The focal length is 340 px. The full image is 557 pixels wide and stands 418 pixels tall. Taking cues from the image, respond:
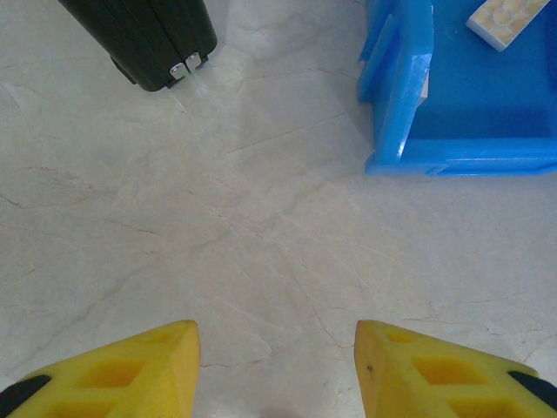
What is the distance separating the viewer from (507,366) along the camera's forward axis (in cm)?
6.5

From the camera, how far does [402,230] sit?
24.4cm

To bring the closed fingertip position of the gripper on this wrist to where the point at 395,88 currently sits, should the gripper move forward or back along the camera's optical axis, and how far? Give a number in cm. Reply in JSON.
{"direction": "forward", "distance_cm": 6.4}

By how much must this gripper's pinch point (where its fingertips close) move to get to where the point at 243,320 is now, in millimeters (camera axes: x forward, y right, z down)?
(150, -22, 43)

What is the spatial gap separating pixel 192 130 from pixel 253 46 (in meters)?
0.080

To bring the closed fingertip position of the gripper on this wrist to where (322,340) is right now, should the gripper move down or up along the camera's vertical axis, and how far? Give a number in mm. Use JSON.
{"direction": "down", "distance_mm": 57}

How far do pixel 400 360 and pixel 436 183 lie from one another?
207 mm

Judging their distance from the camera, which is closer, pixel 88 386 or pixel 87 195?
pixel 88 386

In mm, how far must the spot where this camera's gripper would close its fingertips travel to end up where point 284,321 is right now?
155

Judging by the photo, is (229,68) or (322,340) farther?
(229,68)

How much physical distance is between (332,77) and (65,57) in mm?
209

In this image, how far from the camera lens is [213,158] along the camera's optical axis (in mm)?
254

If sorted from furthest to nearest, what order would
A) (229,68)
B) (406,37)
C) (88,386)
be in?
1. (229,68)
2. (406,37)
3. (88,386)

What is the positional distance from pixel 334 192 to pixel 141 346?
0.635ft

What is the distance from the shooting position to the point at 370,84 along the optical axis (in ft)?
0.717

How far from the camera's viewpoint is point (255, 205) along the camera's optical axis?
250 millimetres

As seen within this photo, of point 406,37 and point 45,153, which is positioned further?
point 45,153

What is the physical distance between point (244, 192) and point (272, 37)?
122mm

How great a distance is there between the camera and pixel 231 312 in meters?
0.244

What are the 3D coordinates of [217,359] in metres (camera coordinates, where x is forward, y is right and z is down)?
(0.241, -0.040, 0.105)

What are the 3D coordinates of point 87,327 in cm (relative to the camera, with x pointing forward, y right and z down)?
(24.6, -13.5, 8.5)

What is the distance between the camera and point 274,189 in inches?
9.86

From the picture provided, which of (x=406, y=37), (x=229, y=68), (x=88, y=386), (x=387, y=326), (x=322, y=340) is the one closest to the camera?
(x=88, y=386)

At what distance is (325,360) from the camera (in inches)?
9.37

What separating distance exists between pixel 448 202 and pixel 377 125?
0.076m

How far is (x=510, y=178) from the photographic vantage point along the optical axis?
0.245 m

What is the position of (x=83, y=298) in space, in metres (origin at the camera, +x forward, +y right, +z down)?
(0.248, -0.139, 0.064)
